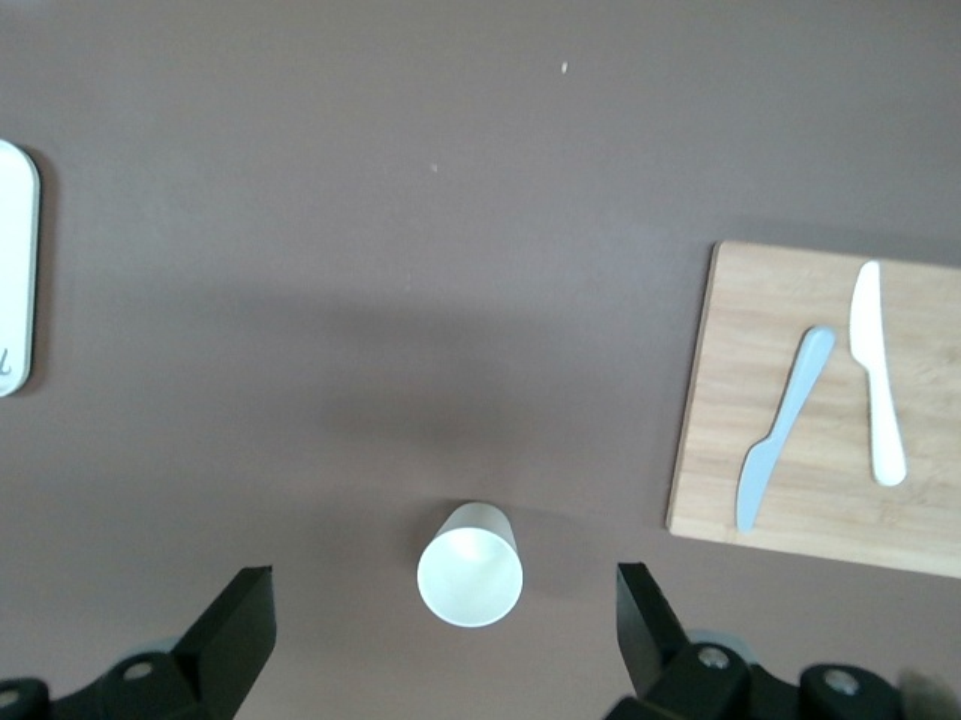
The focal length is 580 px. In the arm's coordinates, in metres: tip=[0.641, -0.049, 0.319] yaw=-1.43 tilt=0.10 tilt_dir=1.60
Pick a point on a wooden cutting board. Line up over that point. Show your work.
Wooden cutting board: pixel (826, 509)
Spot straight below the gripper: (504, 393)
Error right in the picture ≈ 0.259 m
Error up in the picture ≈ -0.093 m
Picture right, in the arm's axes = (cos(yaw), sin(yaw)) = (cos(-1.43), sin(-1.43)) = (0.140, -0.990)
Picture up, in the arm's axes = (-sin(yaw), cos(yaw)) = (0.990, 0.140)
Move = error right · picture right + error up · picture up = 0.259 · (0.140, -0.990) + (-0.093) · (0.990, 0.140) = (-0.056, -0.269) m
Goal = tip + move = (0.641, -0.049) + (-0.056, -0.269) = (0.585, -0.318) m
Distance to move = √((-0.056)² + (-0.269)²) = 0.275 m
Lined up to begin with (within 0.02 m)? 0.275 ≥ 0.02, so no
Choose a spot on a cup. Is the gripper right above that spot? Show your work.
Cup: pixel (469, 569)
Spot straight below the gripper: (504, 393)
Error right in the picture ≈ -0.030 m
Error up in the picture ≈ -0.145 m
Picture right, in the arm's axes = (cos(yaw), sin(yaw)) = (cos(-1.43), sin(-1.43)) = (0.140, -0.990)
Picture up, in the arm's axes = (-sin(yaw), cos(yaw)) = (0.990, 0.140)
Move = error right · picture right + error up · picture up = -0.030 · (0.140, -0.990) + (-0.145) · (0.990, 0.140) = (-0.148, 0.009) m
Goal = tip + move = (0.641, -0.049) + (-0.148, 0.009) = (0.493, -0.040) m
Distance to move = √((-0.148)² + 0.009²) = 0.148 m
Lined up (within 0.02 m)? 0.148 ≥ 0.02, so no
